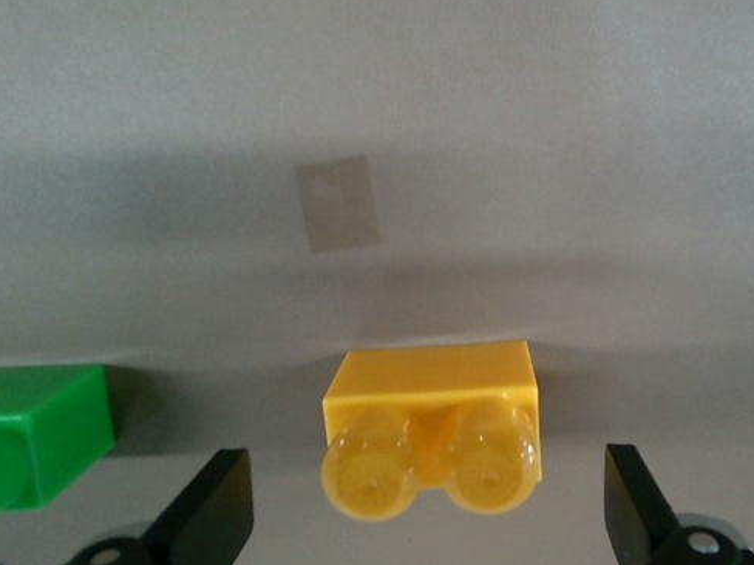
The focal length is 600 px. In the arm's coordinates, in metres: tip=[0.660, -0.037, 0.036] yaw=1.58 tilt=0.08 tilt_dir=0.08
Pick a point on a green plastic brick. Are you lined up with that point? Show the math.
Green plastic brick: at (31, 439)
Where the gripper would land: (432, 446)
Error right in the picture ≈ -0.118 m
Error up in the picture ≈ 0.002 m
Picture right, in the arm's axes = (cos(yaw), sin(yaw)) = (cos(1.58), sin(1.58)) = (-0.009, 1.000)
Picture up, in the arm's axes = (-sin(yaw), cos(yaw)) = (-1.000, -0.009)
Move = error right * picture right + error up * picture up = -0.118 * (-0.009, 1.000) + 0.002 * (-1.000, -0.009) = (-0.001, -0.118) m
Target = tip + move = (0.660, -0.037) + (-0.001, -0.118) = (0.659, -0.155) m
Length of the move = sqrt((-0.001)^2 + (-0.118)^2) = 0.118 m
Lined up (within 0.02 m)? 0.118 >= 0.02, so no
